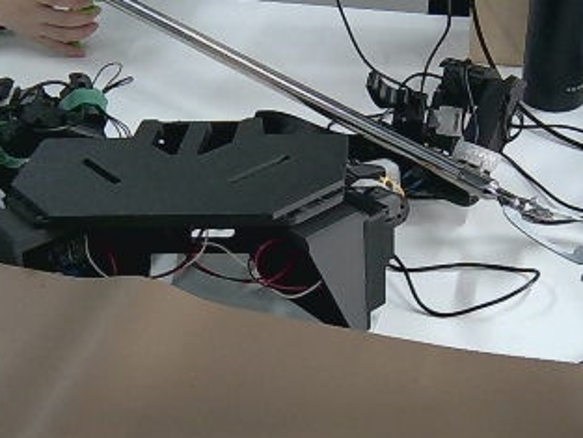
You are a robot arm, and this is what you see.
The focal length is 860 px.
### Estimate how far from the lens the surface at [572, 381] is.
about 47.0 centimetres

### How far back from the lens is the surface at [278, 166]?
about 63.4 centimetres

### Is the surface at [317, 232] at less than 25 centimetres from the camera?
nope

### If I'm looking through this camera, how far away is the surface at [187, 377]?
about 50.1 centimetres

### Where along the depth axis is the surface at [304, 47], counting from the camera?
about 107.7 centimetres

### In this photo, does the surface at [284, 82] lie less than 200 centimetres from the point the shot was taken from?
yep

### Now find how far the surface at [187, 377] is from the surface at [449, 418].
about 15.3 centimetres

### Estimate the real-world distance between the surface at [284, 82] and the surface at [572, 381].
about 45.6 centimetres

